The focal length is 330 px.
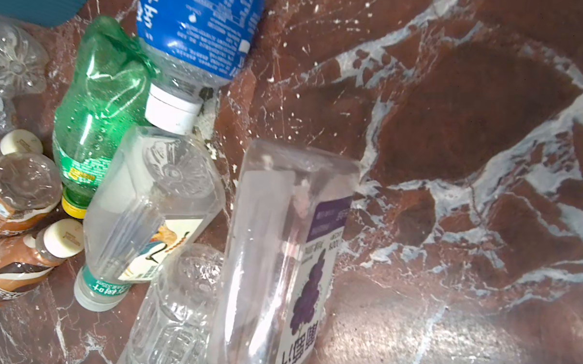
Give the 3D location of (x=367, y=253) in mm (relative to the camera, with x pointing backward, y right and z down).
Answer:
(-190, 43, 40)

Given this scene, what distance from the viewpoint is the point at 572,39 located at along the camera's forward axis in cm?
15.0

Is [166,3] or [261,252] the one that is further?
[166,3]

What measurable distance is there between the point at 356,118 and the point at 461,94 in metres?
0.053

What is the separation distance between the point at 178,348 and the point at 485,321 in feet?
0.548

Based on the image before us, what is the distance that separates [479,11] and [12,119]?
1.467 feet

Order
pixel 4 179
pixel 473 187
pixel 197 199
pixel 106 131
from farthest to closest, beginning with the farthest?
1. pixel 4 179
2. pixel 106 131
3. pixel 197 199
4. pixel 473 187

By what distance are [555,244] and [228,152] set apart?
7.44 inches

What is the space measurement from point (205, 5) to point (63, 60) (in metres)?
0.232

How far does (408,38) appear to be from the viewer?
0.179 meters

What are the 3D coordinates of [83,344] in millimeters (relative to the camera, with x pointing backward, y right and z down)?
(-321, -218, 160)

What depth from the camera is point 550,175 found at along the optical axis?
153mm

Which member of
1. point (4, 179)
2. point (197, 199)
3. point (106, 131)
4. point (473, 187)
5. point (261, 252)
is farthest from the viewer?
point (4, 179)

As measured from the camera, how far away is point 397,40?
0.595 ft

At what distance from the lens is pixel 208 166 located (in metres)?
0.217

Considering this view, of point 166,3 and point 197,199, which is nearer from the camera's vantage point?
point 166,3

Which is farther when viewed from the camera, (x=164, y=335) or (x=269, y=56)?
(x=269, y=56)

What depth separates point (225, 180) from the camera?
23.5 cm

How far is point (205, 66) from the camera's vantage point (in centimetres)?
18.2

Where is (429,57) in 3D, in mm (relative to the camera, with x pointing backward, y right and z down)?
(-174, 70, -58)

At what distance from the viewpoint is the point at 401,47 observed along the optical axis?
0.180m

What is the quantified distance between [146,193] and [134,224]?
0.068 ft

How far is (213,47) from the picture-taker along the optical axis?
179 millimetres
